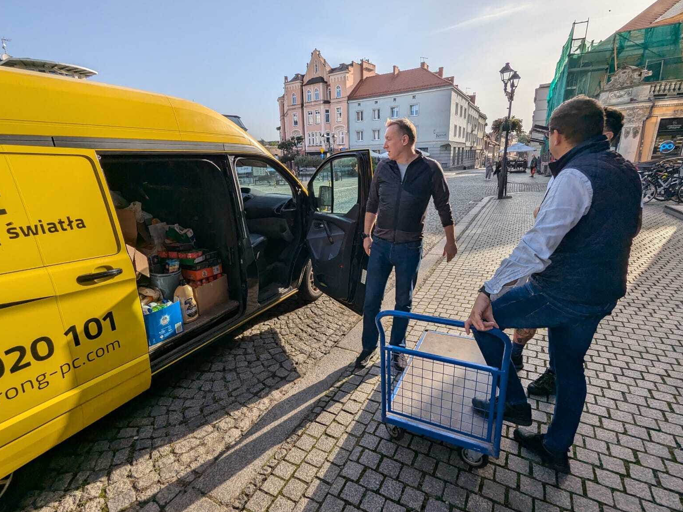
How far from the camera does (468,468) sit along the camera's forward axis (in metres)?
2.17

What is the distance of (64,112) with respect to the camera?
202 cm

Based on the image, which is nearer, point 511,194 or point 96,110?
point 96,110

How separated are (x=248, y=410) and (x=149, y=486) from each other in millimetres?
812

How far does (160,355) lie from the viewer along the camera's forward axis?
278 cm

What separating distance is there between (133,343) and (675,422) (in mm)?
3920

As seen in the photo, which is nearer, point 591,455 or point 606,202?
point 606,202

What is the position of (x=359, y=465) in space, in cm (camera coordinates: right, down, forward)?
(11, 136, 221)

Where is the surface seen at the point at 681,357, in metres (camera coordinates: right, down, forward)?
(3.21, 0.96, 3.27)

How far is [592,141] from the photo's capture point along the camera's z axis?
177 cm

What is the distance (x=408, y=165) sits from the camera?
2.91m

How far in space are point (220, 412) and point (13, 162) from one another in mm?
2154

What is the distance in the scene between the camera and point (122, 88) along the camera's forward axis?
8.07 feet

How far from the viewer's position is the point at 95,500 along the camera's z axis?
204 cm

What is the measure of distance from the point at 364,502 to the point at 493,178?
29.0 m

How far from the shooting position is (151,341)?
281cm

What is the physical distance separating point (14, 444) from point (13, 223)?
1175mm

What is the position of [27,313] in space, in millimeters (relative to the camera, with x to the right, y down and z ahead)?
(-1675, 304, 1797)

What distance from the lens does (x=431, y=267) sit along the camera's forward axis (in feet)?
20.2

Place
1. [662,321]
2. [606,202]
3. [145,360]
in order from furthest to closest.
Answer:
[662,321] → [145,360] → [606,202]

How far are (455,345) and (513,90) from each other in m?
13.9

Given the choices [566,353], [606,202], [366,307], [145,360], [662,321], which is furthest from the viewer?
[662,321]

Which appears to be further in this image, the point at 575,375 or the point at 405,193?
the point at 405,193
